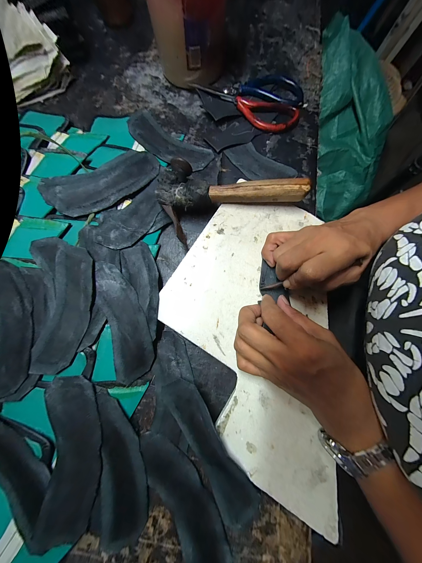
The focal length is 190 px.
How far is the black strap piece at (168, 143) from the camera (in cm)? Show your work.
Edges: (128, 119), (206, 166)
Physical size ≈ 14.5 cm
Apparent size = √((206 − 128)² + (166 − 119)²) = 91 px
Depth = focal length × physical size / apparent size = 190 × 14.5 / 91 = 30.3 cm
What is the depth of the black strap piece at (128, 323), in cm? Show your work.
Edges: (101, 261), (131, 383)
Physical size ≈ 15.5 cm
Apparent size = √((131 − 101)² + (383 − 261)²) = 126 px
Depth = focal length × physical size / apparent size = 190 × 15.5 / 126 = 23.4 cm
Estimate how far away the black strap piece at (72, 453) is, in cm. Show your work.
Edges: (78, 376), (62, 544)
Physical size ≈ 18.0 cm
Apparent size = √((78 − 62)² + (544 − 376)²) = 169 px
Depth = focal length × physical size / apparent size = 190 × 18.0 / 169 = 20.2 cm
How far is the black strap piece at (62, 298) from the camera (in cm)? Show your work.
Edges: (58, 238), (57, 373)
Physical size ≈ 16.0 cm
Apparent size = √((58 − 57)² + (373 − 238)²) = 135 px
Depth = focal length × physical size / apparent size = 190 × 16.0 / 135 = 22.5 cm
